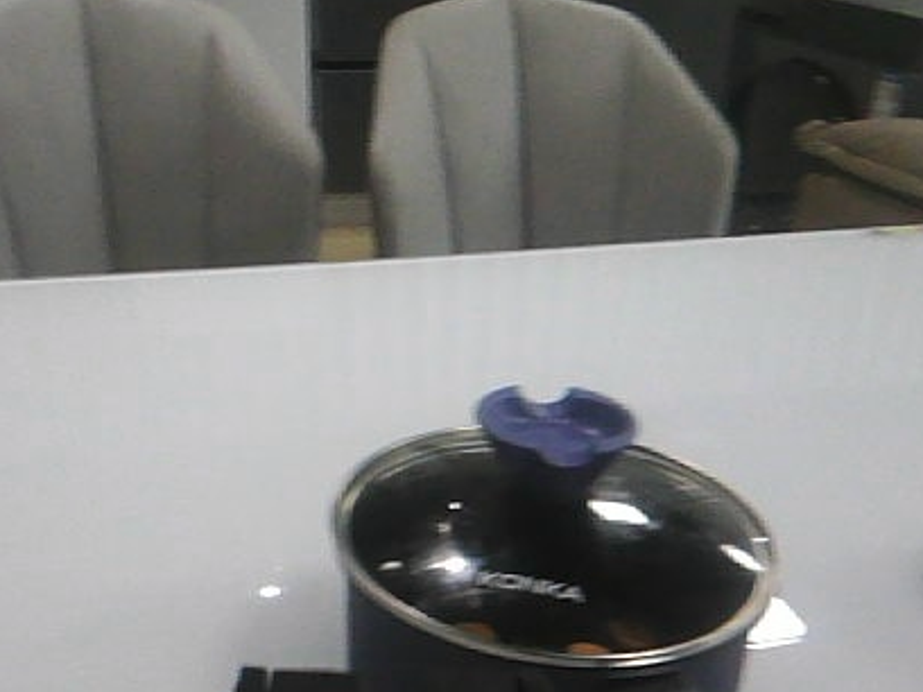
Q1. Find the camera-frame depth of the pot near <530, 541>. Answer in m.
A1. The depth of the pot near <530, 541> is 0.400 m.

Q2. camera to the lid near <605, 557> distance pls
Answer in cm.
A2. The distance between the lens and the lid near <605, 557> is 39.5 cm.

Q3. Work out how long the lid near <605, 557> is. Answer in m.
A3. The overall length of the lid near <605, 557> works out to 0.166 m.

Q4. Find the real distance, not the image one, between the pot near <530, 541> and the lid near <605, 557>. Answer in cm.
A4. The vector from the pot near <530, 541> to the lid near <605, 557> has a length of 2.7 cm.

